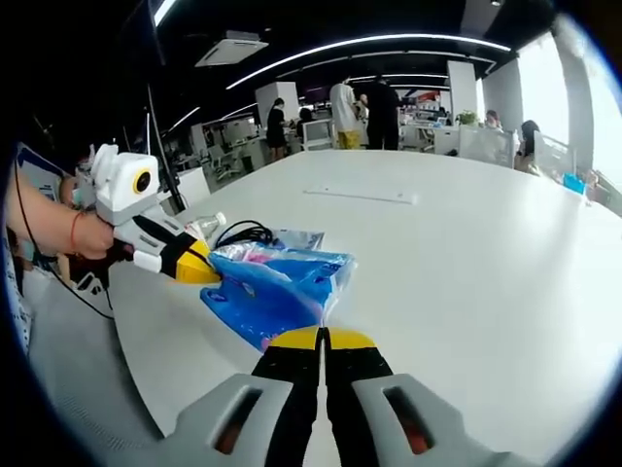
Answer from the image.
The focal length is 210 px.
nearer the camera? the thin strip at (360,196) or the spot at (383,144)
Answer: thin strip at (360,196)
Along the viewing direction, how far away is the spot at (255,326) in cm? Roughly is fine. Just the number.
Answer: 15
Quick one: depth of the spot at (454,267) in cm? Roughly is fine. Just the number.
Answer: 25
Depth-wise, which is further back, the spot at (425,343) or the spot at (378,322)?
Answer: spot at (378,322)
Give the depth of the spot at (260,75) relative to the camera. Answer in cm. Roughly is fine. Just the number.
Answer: 414
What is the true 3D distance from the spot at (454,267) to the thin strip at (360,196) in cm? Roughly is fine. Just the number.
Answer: 29
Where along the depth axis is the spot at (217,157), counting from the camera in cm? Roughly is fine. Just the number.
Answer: 418
